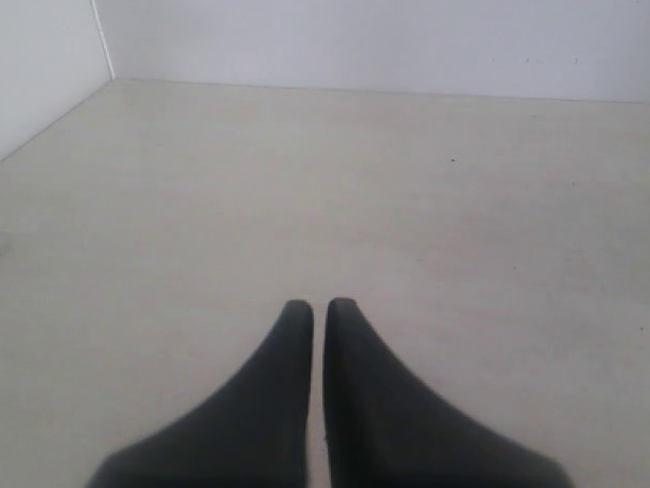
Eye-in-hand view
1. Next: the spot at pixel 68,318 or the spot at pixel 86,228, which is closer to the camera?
The spot at pixel 68,318 is nearer the lens.
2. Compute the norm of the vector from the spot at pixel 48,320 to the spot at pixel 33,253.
That's roughly 8.6 centimetres.
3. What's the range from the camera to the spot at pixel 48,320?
It's about 35.6 centimetres away.
